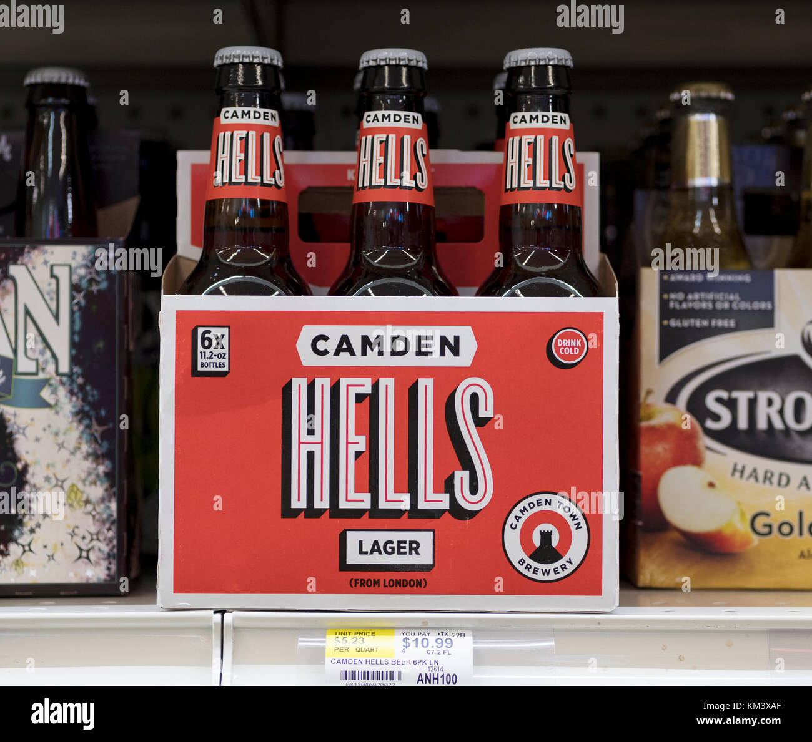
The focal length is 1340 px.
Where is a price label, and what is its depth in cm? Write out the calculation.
Pixel: (400, 656)
Edges: (325, 656), (473, 658)
Size in pixels = sqrt((473 - 325)^2 + (658 - 656)^2) = 148 px
Real size ≈ 5.8 cm
Depth = focal length * real size / size in pixels = 1340 * 5.8 / 148 = 52.5 cm
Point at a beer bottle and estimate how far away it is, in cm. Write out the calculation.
Pixel: (540, 185)
Edges: (538, 48), (543, 294)
Size in pixels = sqrt((543 - 538)^2 + (294 - 48)^2) = 246 px
Real size ≈ 10.7 cm
Depth = focal length * real size / size in pixels = 1340 * 10.7 / 246 = 58.3 cm
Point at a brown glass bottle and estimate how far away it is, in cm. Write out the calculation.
Pixel: (393, 185)
Edges: (393, 48), (393, 294)
Size in pixels = 294 - 48 = 246 px
Real size ≈ 10.7 cm
Depth = focal length * real size / size in pixels = 1340 * 10.7 / 246 = 58.3 cm
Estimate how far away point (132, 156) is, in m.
0.69
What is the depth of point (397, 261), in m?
0.58
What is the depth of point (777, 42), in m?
0.73
